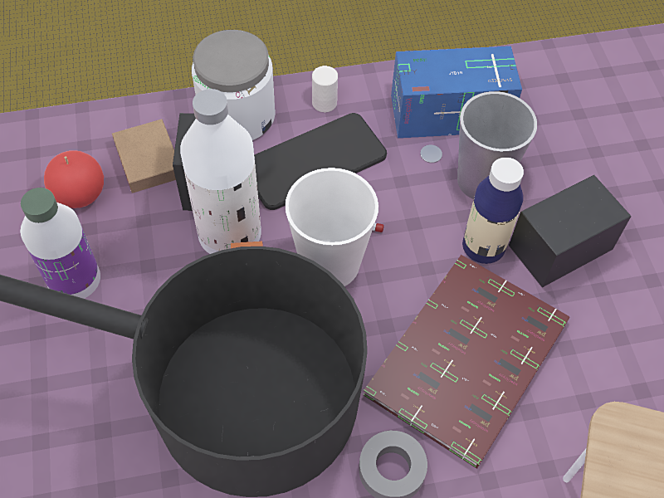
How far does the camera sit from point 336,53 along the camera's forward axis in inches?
87.31

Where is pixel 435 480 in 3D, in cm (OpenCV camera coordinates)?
(9.5, 21.3, 81.0)

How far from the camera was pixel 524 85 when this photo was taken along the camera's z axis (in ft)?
3.487

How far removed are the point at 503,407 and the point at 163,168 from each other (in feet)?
1.445

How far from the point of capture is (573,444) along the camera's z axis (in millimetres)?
830

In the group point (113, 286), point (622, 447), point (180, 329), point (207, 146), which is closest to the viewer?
point (622, 447)

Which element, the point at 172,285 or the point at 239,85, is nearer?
the point at 172,285

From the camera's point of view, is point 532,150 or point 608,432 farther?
point 532,150

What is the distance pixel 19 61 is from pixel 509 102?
5.304 feet

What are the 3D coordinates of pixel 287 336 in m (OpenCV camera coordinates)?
(-0.044, 0.087, 0.879)

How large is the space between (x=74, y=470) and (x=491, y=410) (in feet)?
1.285

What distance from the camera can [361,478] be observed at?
803mm

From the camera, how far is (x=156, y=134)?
989 mm

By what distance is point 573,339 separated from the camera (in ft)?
2.910

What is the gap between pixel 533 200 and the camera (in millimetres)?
975

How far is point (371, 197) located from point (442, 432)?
0.757 ft

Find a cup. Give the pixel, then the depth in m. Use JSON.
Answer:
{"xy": [332, 219], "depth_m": 0.914}

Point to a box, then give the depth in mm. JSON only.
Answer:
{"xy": [145, 155], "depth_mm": 973}

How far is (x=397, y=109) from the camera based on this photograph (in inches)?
39.33
